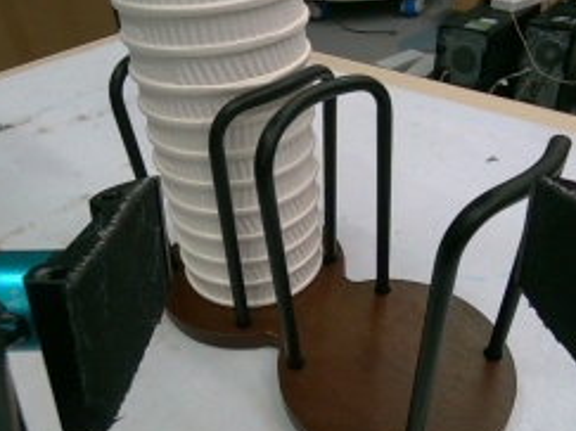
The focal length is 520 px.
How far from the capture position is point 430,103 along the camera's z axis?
1.545 feet

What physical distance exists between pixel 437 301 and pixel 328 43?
8.757 ft

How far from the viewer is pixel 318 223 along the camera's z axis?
0.273m

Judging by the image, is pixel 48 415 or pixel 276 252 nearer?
pixel 276 252

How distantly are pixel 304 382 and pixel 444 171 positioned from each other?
8.38 inches

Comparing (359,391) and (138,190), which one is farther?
(359,391)

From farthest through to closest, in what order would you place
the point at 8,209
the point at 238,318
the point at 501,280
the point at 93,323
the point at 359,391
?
the point at 8,209 → the point at 501,280 → the point at 238,318 → the point at 359,391 → the point at 93,323

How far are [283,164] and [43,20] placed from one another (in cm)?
190.2

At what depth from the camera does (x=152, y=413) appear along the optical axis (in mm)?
234

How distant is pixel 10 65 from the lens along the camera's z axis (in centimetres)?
182.1

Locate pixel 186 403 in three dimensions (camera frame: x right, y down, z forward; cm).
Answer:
(-4.7, 8.7, 23.6)

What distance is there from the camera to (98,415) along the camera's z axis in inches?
3.14

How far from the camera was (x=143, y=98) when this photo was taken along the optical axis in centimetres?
21.7

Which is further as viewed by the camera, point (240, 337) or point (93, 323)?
point (240, 337)

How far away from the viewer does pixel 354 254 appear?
31.0 cm

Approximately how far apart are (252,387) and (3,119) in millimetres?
422

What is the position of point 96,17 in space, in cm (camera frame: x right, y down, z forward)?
(-70.1, -72.4, 193.1)

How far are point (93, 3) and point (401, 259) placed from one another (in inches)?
76.80

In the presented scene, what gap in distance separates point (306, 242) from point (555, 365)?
132mm

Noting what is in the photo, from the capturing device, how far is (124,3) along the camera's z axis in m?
0.191

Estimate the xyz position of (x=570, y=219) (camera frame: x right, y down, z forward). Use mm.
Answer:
(52, 1, 93)

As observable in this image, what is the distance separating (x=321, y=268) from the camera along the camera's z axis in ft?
0.941

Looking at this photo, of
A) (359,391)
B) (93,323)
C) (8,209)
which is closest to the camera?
(93,323)
